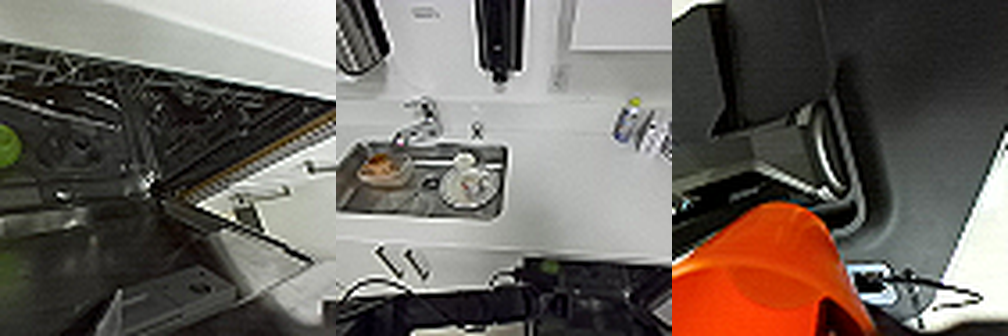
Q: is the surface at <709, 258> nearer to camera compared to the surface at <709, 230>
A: Yes
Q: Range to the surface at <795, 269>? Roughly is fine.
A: 101 millimetres
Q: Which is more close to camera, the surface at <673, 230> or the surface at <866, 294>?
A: The surface at <673, 230>
